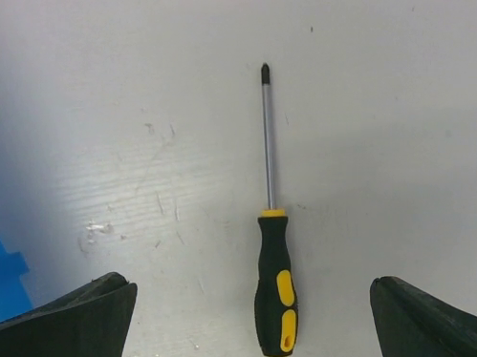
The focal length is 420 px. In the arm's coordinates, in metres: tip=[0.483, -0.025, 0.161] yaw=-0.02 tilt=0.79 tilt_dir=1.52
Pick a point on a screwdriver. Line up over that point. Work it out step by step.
Screwdriver: pixel (274, 301)
Spot straight below the gripper: (245, 237)
Error right in the picture ≈ 0.020 m
Error up in the picture ≈ -0.041 m
Picture right, in the arm's axes = (cos(yaw), sin(yaw)) = (cos(-0.02), sin(-0.02)) = (1.000, -0.020)
Picture up, in the arm's axes = (-sin(yaw), cos(yaw)) = (0.020, 1.000)
Move = error right · picture right + error up · picture up = 0.020 · (1.000, -0.020) + (-0.041) · (0.020, 1.000) = (0.019, -0.041) m
New position = tip + move = (0.483, -0.025) + (0.019, -0.041) = (0.502, -0.066) m
Distance to move = √(0.019² + (-0.041)²) = 0.045 m
Lined up before moving (within 0.02 m)? 0.045 ≥ 0.02, so no
